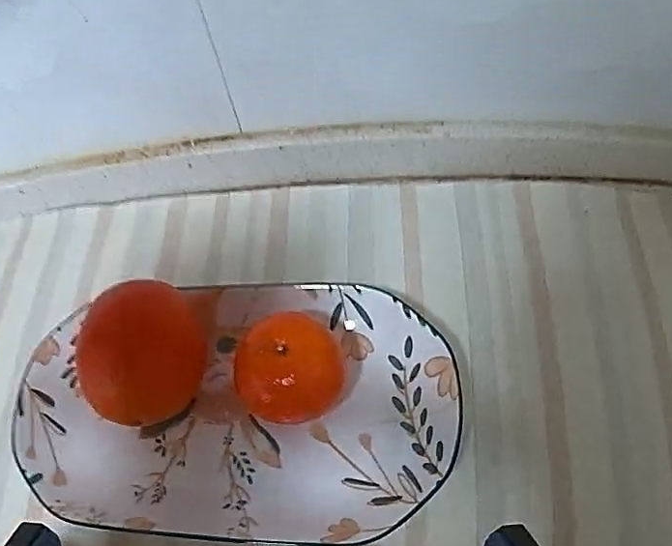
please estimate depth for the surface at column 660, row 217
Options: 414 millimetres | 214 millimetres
414 millimetres
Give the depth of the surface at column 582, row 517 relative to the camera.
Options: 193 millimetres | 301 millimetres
301 millimetres
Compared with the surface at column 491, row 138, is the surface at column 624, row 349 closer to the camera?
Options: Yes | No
Yes
